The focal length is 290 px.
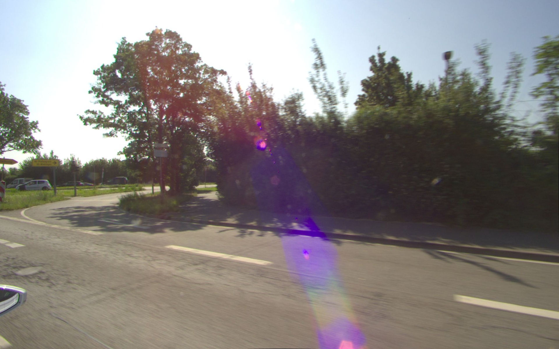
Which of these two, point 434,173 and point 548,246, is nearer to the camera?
point 548,246

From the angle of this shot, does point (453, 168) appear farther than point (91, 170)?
No

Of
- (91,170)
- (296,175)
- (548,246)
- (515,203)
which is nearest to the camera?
(548,246)

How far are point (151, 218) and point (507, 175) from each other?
13.0 meters

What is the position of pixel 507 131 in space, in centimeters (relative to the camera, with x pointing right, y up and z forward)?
(646, 134, 813)

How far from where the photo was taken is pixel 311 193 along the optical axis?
1100 centimetres

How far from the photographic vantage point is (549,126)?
8031mm

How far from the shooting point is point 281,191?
11970mm

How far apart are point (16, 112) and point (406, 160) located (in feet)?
175

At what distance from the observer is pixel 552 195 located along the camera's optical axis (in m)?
7.81

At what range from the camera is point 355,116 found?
35.0ft

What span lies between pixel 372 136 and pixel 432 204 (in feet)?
9.47

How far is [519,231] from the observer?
301 inches

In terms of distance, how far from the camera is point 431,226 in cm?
857

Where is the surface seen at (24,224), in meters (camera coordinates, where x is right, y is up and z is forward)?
(-9.30, -1.57, 10.40)

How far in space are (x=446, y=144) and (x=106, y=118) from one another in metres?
25.0

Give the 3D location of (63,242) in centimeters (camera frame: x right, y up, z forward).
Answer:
(-552, -155, 729)

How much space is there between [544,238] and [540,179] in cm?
169

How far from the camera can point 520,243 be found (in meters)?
6.59

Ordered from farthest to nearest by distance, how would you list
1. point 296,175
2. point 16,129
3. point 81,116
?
point 16,129 > point 81,116 > point 296,175

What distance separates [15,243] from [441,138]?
12.1 metres

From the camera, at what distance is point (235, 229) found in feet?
31.3
